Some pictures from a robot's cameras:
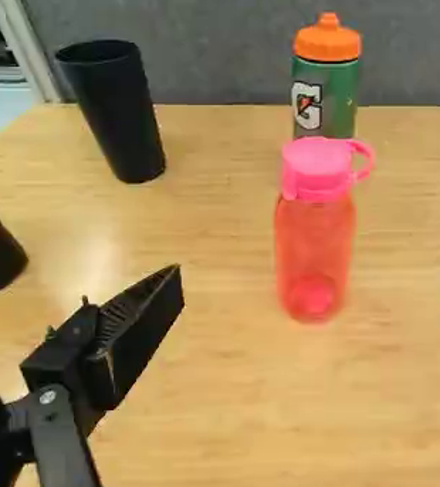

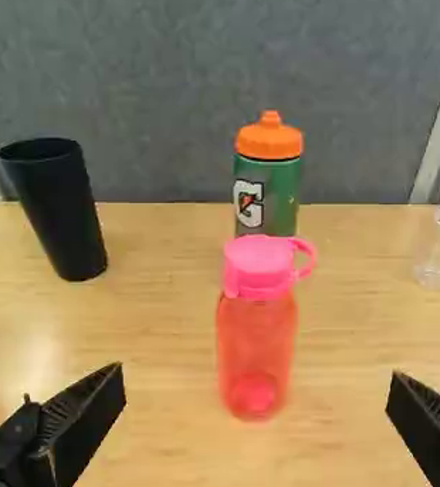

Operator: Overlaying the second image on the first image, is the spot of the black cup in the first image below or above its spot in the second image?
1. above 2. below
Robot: 1. above
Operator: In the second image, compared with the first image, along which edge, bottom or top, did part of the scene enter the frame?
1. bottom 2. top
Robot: 2. top
